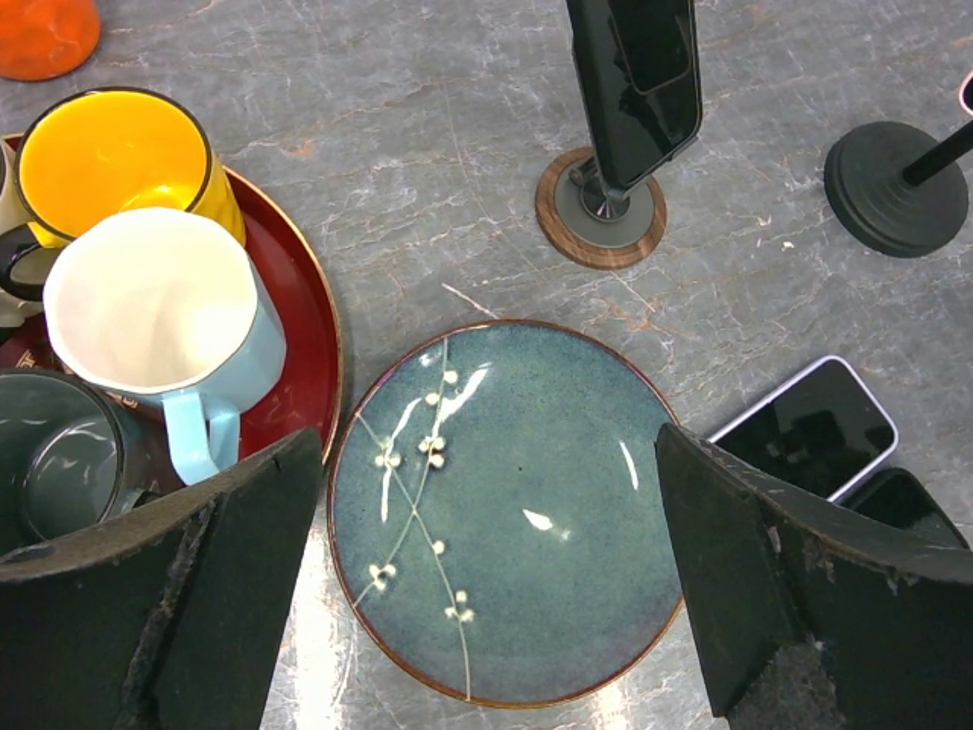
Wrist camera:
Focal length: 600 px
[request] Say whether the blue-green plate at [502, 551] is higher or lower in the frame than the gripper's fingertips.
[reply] Lower.
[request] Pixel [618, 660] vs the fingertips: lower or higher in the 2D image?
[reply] Lower.
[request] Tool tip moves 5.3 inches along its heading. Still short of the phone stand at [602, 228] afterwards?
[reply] Yes.
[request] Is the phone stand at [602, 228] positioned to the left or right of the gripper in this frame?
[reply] Right.
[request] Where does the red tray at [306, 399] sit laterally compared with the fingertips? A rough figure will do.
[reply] Left by 11 centimeters.
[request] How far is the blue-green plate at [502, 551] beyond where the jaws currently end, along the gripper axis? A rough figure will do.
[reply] 6 centimeters.
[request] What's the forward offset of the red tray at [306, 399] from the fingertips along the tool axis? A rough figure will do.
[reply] 13 centimeters.
